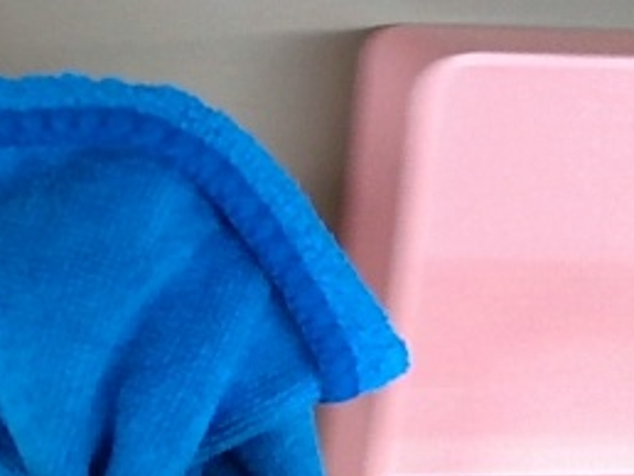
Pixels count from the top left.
depth at the cloth located at column 65, row 349: 0.14 metres
